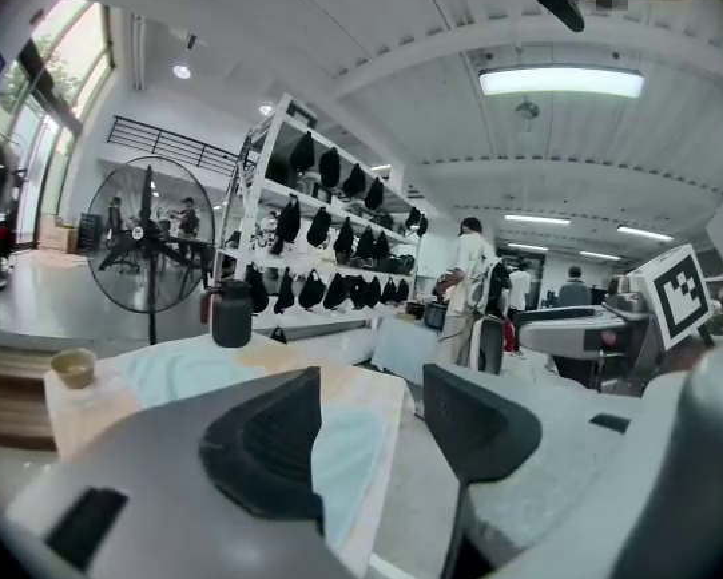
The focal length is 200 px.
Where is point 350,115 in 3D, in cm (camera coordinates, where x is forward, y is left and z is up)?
(173.0, 14.2, 187.3)

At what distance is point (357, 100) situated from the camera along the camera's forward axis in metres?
1.719

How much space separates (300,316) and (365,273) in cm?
68.2

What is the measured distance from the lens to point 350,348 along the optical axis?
2.172 meters

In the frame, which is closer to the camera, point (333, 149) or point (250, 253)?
point (250, 253)

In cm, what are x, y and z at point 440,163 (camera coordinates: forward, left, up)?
(268.9, -124.2, 198.0)

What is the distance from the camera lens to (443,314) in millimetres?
1618

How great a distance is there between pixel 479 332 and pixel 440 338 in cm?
40.2

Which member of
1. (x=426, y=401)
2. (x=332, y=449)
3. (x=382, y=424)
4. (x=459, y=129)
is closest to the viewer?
(x=426, y=401)

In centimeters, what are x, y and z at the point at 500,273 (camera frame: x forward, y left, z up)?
(111.4, -87.8, 8.7)

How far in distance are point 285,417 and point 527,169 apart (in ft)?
11.103

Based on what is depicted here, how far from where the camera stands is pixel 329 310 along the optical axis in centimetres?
154.6

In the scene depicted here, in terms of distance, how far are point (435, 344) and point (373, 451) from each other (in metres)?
1.342

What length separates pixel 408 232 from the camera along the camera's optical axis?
2359 millimetres

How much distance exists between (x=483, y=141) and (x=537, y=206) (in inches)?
82.44

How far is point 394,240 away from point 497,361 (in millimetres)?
1466

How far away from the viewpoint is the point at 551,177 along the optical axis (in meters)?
1.882

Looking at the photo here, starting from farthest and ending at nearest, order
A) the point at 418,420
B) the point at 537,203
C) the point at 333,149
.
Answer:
the point at 537,203, the point at 418,420, the point at 333,149

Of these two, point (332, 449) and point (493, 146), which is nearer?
point (332, 449)

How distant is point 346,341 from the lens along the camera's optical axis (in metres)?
2.337

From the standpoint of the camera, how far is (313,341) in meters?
2.126

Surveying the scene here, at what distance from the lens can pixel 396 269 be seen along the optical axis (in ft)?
7.511

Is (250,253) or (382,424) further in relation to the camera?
(250,253)
